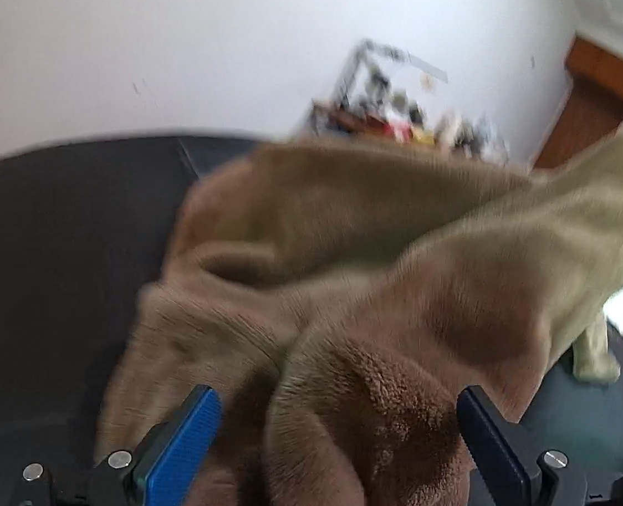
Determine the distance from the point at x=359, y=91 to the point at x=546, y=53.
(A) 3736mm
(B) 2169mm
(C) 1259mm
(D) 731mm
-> (B) 2169mm
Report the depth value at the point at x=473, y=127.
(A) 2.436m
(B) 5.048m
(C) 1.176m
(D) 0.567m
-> (A) 2.436m
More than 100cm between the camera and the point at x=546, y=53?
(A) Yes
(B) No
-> (A) Yes
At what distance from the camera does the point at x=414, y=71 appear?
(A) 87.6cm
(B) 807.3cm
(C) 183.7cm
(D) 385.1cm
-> (C) 183.7cm
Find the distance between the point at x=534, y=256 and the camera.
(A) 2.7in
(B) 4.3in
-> (B) 4.3in
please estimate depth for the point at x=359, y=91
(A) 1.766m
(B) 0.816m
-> (A) 1.766m
